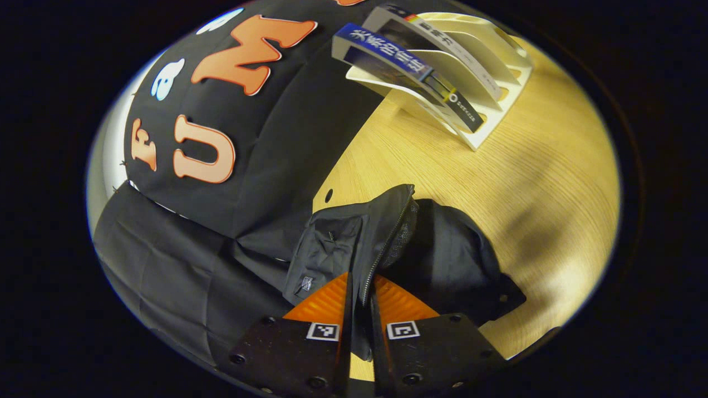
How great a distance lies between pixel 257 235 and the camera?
890 millimetres

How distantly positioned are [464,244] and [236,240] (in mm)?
1085

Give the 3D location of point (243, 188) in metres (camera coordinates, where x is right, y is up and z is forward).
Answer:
(-0.471, 0.053, 0.654)

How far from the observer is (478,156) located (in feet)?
0.674

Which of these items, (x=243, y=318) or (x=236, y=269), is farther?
(x=236, y=269)

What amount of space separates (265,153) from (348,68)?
0.439 metres

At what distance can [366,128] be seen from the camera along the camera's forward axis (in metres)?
0.561

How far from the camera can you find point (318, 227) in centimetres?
39.9

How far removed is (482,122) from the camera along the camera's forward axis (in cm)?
18.9

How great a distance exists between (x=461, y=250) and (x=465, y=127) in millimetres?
193

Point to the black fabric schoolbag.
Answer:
[442,254]

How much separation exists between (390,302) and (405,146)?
0.347 meters

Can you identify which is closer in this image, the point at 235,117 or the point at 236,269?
the point at 235,117

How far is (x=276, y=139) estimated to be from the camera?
54.7 cm

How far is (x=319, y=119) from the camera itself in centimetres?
53.8

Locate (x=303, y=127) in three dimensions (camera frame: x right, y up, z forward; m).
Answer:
(-0.172, 0.278, 0.542)

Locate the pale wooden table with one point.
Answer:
(554, 182)

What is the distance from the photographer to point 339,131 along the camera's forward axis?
595mm

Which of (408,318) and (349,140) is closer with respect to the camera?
(408,318)
